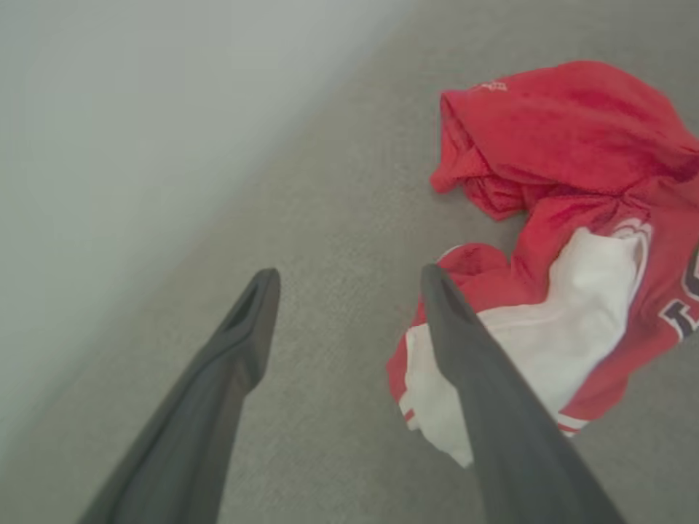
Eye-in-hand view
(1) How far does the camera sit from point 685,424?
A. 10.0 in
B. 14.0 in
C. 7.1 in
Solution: C
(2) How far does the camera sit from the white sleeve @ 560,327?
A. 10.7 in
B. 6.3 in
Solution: B
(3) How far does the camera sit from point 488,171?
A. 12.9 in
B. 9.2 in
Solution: B
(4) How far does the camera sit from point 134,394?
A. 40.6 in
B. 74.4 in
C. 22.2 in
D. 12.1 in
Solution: D
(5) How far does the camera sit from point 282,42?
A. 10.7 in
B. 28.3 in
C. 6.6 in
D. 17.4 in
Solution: D
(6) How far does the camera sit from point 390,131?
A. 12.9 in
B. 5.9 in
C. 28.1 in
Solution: A
